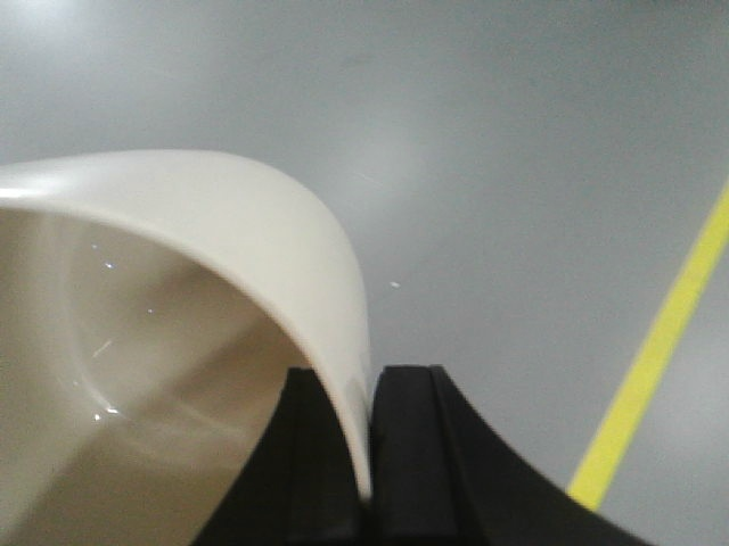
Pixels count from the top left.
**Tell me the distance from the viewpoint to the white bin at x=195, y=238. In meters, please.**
It's 0.095 m away.

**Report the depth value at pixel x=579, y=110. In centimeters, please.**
I'd estimate 169.0 cm.

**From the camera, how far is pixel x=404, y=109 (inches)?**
It's roughly 67.0 in from the lens.

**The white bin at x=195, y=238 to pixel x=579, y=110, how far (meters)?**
I'd say 1.782 m.

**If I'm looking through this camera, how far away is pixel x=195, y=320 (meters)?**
Roughly 0.187 m.

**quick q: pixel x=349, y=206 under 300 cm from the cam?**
Yes

